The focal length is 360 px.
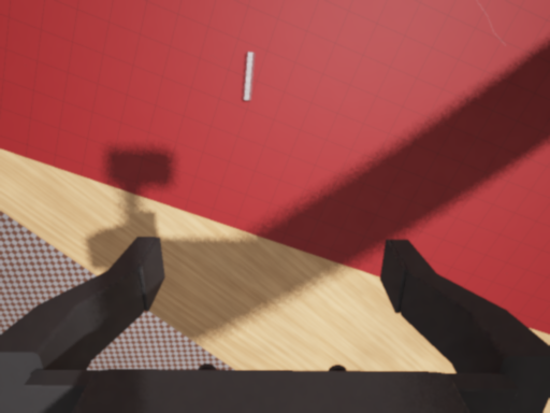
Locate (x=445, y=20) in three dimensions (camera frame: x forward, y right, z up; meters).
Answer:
(0.232, 0.109, 0.118)

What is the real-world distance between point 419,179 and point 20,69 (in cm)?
28.9

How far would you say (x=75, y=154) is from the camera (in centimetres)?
26.6

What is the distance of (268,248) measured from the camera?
29.6cm

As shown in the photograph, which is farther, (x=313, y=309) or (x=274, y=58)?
(x=313, y=309)

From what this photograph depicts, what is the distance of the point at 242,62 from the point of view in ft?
0.794

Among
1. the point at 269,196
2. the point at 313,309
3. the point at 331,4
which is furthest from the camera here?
the point at 313,309

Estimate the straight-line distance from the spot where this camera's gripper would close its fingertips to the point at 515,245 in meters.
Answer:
0.231

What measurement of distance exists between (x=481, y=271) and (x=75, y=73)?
0.344 meters

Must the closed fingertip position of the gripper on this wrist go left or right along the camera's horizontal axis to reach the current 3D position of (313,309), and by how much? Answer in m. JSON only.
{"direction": "right", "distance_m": 0.034}

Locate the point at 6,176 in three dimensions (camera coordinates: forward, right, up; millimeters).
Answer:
(273, -201, 22)

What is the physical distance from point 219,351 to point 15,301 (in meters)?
1.512

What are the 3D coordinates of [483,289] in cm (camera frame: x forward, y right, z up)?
(31.1, 17.8, -7.1)

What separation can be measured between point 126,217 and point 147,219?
17 millimetres

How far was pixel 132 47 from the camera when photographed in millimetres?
239

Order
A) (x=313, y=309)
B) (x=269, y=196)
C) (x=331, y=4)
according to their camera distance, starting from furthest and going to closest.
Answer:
(x=313, y=309) > (x=269, y=196) > (x=331, y=4)

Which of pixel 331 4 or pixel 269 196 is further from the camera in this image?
pixel 269 196

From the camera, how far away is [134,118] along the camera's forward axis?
0.840 ft

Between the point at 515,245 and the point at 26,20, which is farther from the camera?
the point at 515,245

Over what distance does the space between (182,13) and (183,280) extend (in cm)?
20.1

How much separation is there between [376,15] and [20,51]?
232 millimetres

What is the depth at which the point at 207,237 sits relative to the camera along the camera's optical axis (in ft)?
0.959

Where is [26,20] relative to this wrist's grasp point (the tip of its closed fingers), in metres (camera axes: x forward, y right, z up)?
(0.061, -0.158, 0.143)

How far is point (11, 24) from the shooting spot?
23.3 cm

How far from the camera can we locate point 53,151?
0.265m

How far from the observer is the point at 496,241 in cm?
29.3
